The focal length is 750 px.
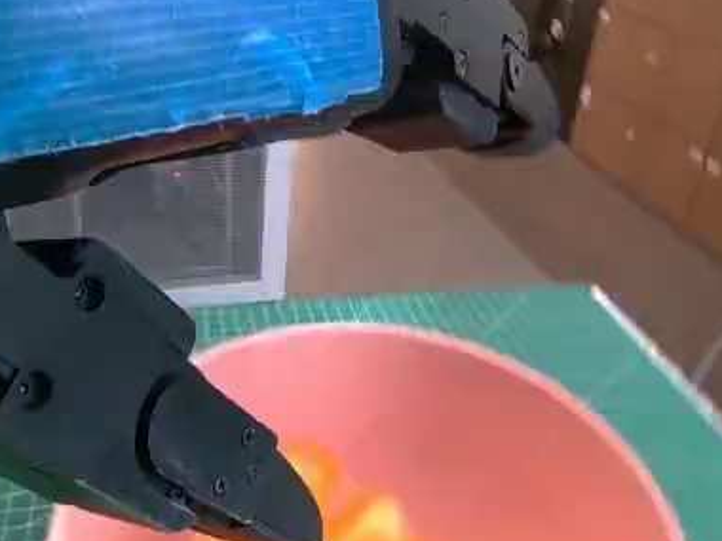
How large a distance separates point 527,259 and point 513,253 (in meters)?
0.045

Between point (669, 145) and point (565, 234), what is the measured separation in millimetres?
478

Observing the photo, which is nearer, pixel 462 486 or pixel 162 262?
pixel 462 486

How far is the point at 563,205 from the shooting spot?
2.443 meters

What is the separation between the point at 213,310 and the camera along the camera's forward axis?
479mm

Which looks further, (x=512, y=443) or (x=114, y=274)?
(x=512, y=443)

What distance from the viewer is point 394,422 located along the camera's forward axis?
0.325 metres

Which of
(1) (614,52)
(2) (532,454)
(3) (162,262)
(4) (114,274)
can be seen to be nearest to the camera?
(4) (114,274)

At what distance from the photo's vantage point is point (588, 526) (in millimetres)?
279

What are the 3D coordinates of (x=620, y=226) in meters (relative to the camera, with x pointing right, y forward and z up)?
(0.827, 2.353, 0.140)

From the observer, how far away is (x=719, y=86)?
7.057ft

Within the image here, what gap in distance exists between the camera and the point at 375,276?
194.0 cm

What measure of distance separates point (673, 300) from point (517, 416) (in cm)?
184.9

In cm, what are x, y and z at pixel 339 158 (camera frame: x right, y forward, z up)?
(-7.5, 259.4, 39.3)

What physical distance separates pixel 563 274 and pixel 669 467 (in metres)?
1.704

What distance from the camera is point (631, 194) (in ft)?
8.347

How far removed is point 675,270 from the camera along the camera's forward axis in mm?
2134

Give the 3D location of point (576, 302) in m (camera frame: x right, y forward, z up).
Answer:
(0.157, 0.540, -0.023)

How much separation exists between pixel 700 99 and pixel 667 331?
2.661ft

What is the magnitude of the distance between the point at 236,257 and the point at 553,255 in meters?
1.062

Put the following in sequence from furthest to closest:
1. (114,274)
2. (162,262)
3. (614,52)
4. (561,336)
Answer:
(614,52)
(162,262)
(561,336)
(114,274)

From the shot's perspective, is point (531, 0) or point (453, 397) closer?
point (453, 397)

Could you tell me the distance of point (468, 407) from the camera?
1.043 ft
